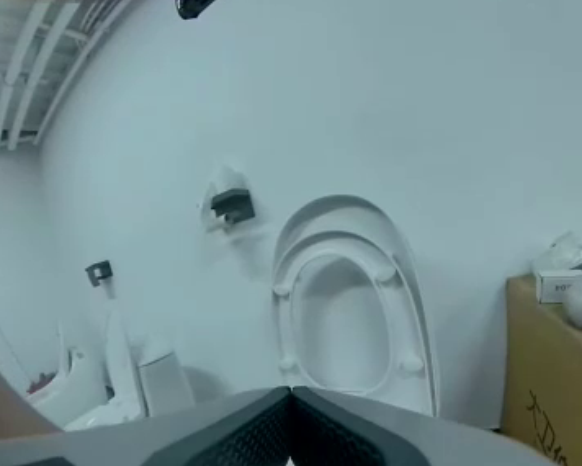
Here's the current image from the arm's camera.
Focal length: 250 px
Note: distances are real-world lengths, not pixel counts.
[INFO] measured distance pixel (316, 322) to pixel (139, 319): 111.4 cm.
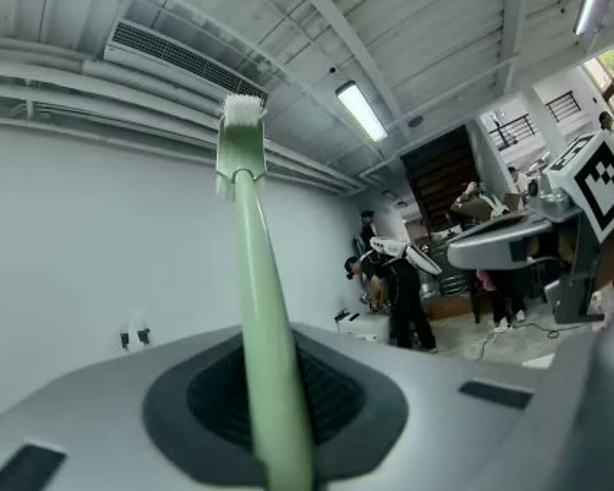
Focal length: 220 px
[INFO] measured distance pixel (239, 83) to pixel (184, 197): 97.5 cm.
